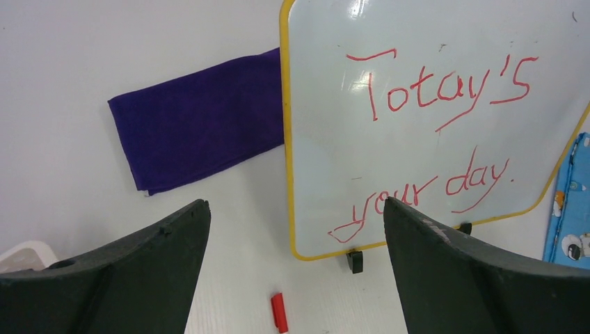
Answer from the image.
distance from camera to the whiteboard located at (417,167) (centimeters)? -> Looks like 31.5cm.
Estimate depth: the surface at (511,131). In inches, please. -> Around 12.7in.
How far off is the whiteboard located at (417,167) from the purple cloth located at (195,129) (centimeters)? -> Estimated: 28.7cm.
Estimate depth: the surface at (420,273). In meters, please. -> That's 0.103m.
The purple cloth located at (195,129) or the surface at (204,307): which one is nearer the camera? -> The surface at (204,307) is closest.
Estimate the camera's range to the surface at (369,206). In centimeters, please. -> 32.7cm from the camera.
